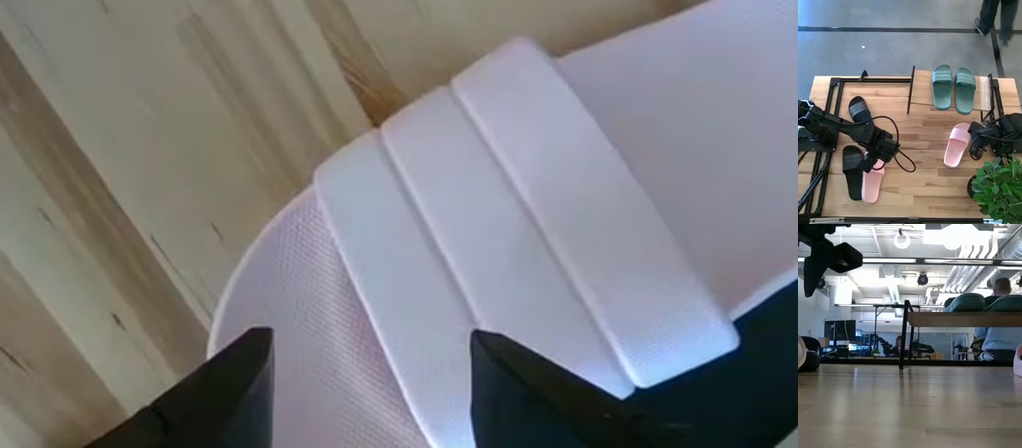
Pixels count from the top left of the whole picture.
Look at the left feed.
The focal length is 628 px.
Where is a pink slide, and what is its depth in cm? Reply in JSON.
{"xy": [551, 231], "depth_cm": 14.4}
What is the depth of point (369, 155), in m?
0.170
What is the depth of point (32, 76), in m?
0.201
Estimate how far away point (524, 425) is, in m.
0.082
